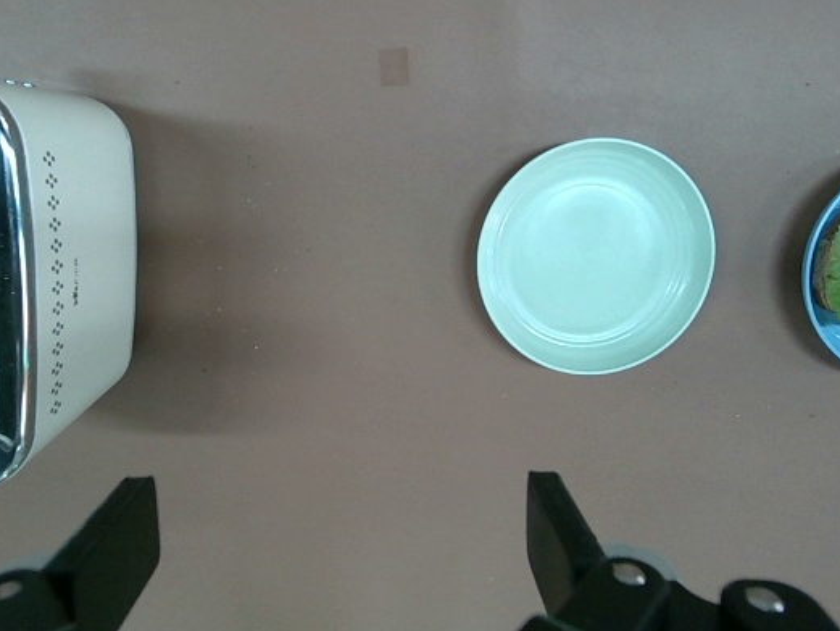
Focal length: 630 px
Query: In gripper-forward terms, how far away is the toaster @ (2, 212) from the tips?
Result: 0.184 meters
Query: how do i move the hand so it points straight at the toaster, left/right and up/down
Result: Left 0.201 meters / up 0.068 meters
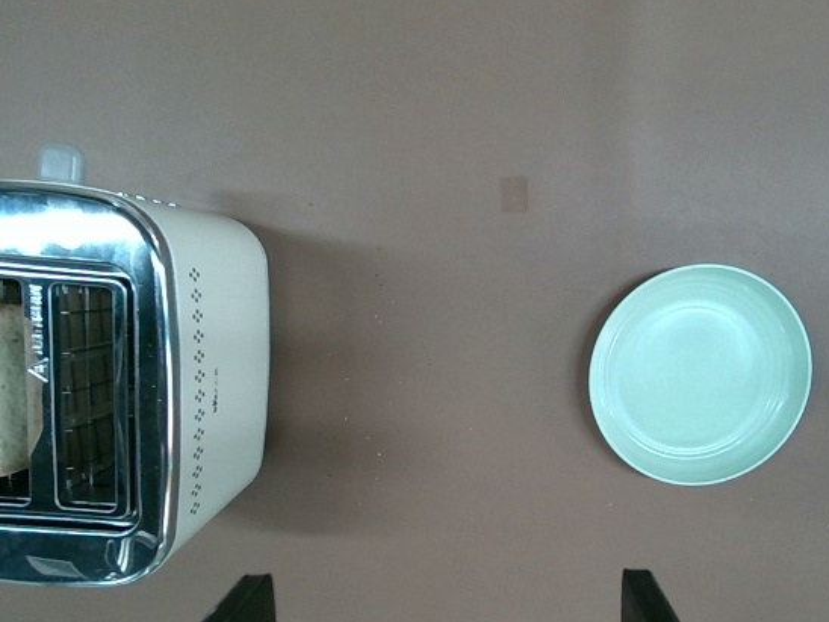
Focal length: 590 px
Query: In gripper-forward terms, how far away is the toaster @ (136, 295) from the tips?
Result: 0.181 meters
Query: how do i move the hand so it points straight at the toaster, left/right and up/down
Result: Left 0.194 meters / up 0.086 meters
